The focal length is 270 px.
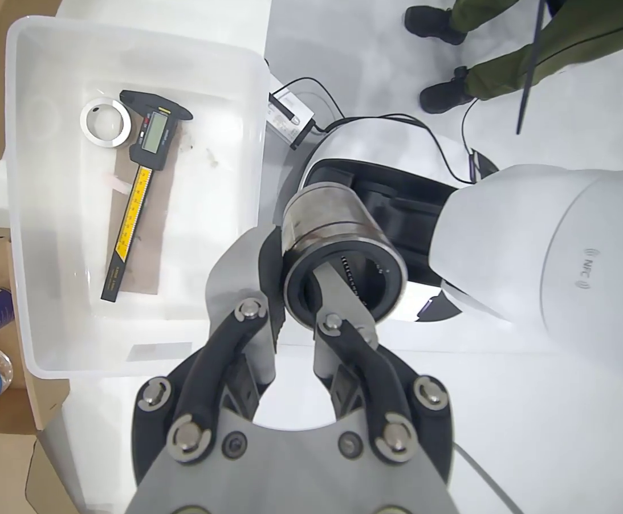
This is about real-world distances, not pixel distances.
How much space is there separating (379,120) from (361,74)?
16.27 inches

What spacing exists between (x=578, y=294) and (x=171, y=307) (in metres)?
0.444

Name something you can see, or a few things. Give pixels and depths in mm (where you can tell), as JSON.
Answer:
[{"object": "clear plastic bin", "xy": [208, 194]}, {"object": "cylindrical bearing", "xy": [333, 224], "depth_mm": 124}, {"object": "metal ring", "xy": [106, 121]}, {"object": "digital caliper", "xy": [142, 178], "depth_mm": 287}]

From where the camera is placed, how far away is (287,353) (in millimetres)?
1215

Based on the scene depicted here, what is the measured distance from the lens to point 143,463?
0.195ft

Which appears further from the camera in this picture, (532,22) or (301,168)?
(532,22)

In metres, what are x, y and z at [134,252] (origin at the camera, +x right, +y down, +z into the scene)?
(-0.207, -0.005, 0.309)

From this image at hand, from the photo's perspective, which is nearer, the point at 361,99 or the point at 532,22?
the point at 361,99

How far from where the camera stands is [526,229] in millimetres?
314

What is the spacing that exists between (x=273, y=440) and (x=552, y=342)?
0.382 metres

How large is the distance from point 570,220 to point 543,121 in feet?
4.760

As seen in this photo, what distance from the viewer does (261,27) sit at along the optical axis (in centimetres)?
29.3

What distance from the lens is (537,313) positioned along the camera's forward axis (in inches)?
11.92

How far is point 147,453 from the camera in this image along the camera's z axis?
6.1cm

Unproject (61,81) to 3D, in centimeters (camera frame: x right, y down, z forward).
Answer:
(-25.2, -17.8, 24.5)

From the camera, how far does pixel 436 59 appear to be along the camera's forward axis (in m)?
1.087

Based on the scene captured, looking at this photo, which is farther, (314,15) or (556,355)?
(556,355)

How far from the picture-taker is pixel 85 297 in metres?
0.304
